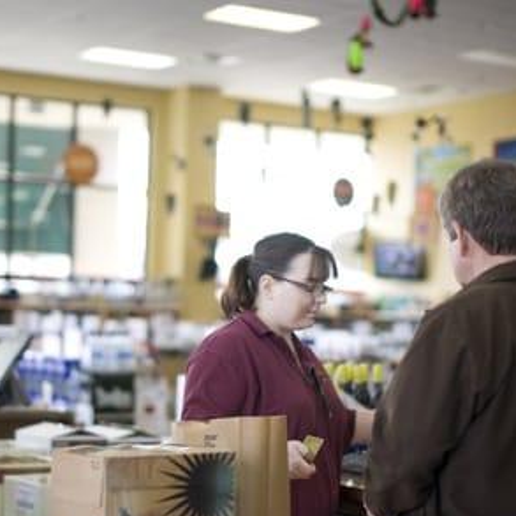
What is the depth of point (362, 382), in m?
4.85
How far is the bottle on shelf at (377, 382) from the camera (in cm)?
505.1
